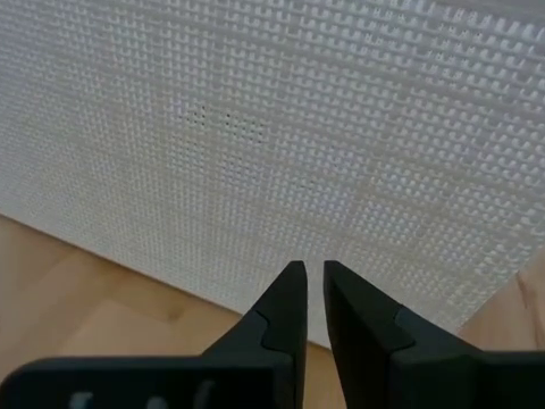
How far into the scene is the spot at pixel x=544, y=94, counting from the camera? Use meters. roughly 0.110m
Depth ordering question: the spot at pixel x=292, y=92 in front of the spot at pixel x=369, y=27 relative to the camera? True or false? false
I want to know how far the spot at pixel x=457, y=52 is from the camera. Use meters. roughly 0.112m
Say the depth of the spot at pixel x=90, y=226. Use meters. roughly 0.240m
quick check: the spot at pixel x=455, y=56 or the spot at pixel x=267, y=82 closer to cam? the spot at pixel x=455, y=56
